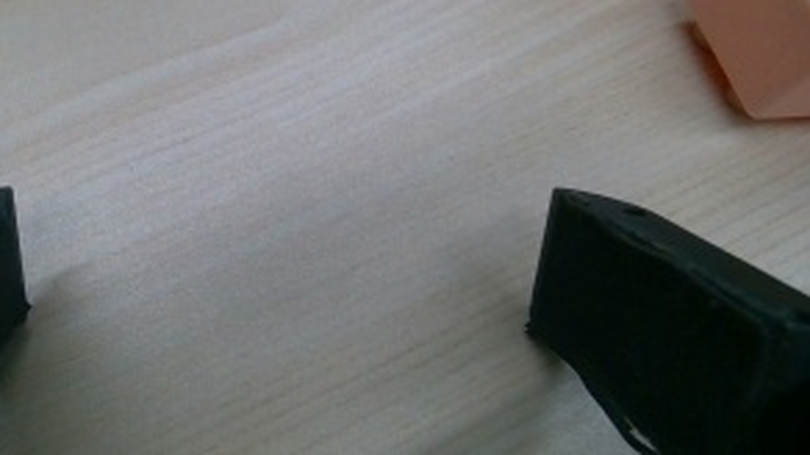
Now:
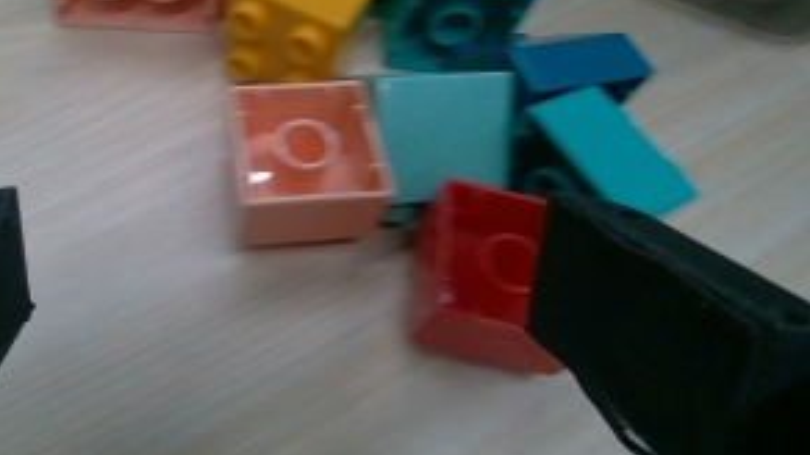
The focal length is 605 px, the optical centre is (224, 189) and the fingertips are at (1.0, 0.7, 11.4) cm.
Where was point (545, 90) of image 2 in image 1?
out of view
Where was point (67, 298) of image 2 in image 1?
[532, 179]
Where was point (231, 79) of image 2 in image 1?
out of view
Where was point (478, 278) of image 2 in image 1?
out of view
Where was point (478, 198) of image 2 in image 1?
out of view
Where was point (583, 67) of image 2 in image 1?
out of view
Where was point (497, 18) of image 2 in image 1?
out of view
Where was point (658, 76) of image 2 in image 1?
out of view
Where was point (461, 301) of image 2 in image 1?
out of view
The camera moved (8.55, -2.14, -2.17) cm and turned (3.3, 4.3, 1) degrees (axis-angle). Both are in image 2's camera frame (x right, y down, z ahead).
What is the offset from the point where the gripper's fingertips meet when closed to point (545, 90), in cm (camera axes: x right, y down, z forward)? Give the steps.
In image 1: out of view, so can't triangulate
Depth ~ 13.4 cm
Right of the camera = (x - centre x) * depth / focal length = (545 - 224) * 13.4 / 605 = 7.1 cm
Down from the camera = (y - centre y) * depth / focal length = (90 - 189) * 13.4 / 605 = -2.2 cm
From the fingertips = (right, down, depth) - fingertips = (7.1, -2.2, 13.4) - (1.0, 0.7, 11.4) = (6.1, -2.9, 2.0) cm
Would closing now pinch that exact spot? no
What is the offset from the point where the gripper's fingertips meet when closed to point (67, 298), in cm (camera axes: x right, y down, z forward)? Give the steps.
In image 1: (532, 179)
Lens distortion: small
With the camera's turn undone = (532, 179) rotated by (-3.3, -4.3, -1) degrees = (477, 209)
Parallax in x = 477 - 67 = 410 px
Pixels from centre = 477 - 224 = 253 px
Depth = (focal length * move right - pixels from centre * move ahead) / parallax = (605 * 8.55 - 253 * (-2.17)) / 410 = (5172.75 - (-549.01)) / 410 = 5721.76 / 410 = 14.0 cm
Right of the camera = (x - centre x) * depth / focal length = (67 - 224) * 14.0 / 605 = -3.6 cm
Down from the camera = (y - centre y) * depth / focal length = (298 - 189) * 14.0 / 605 = 2.5 cm
From the fingertips = (right, down, depth) - fingertips = (-3.6, 2.5, 14.0) - (1.0, 0.7, 11.4) = (-4.6, 1.8, 2.6) cm
Would closing now pinch that exact spot? no
